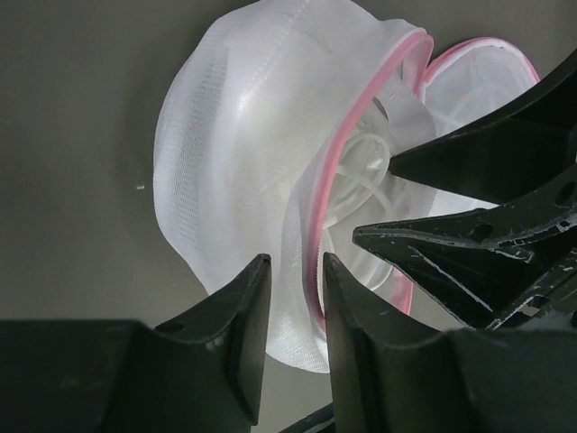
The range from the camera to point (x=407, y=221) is 17 cm.
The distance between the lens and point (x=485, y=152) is 18 cm.
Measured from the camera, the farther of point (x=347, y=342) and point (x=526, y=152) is point (x=526, y=152).
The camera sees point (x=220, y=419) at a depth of 7 cm.
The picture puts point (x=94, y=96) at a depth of 18 cm.
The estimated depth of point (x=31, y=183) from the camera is 18 cm.
